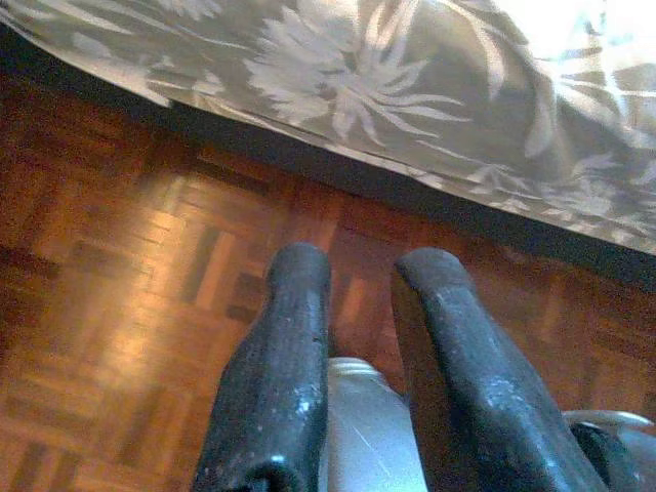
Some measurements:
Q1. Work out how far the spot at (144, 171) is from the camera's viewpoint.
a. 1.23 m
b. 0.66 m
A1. b

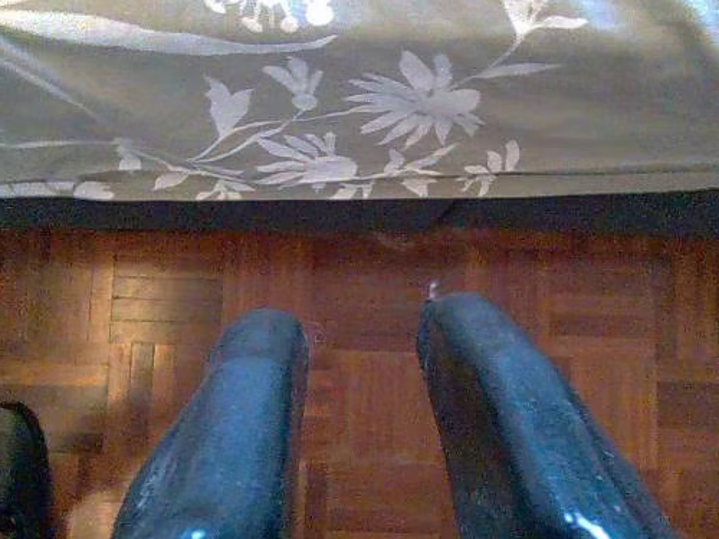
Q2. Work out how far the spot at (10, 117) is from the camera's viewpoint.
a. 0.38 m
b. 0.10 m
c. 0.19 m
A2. a

